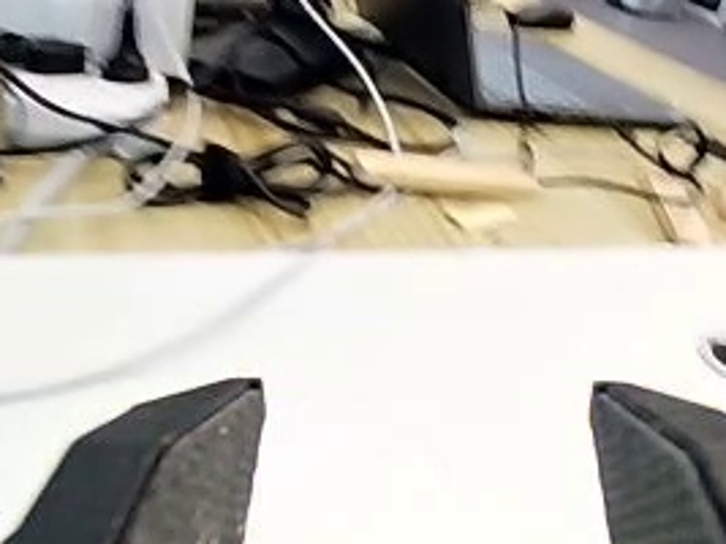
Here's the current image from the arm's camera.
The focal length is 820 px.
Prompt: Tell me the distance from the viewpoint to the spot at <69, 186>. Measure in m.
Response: ~0.483 metres

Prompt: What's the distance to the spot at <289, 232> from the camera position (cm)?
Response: ~48.1 centimetres

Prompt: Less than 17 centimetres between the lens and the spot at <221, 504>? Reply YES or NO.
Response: YES

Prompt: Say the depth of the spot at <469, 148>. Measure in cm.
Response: ~68.9 centimetres

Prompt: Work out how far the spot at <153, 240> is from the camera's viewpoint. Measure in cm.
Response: ~44.4 centimetres

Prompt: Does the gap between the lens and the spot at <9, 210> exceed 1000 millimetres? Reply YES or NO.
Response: NO

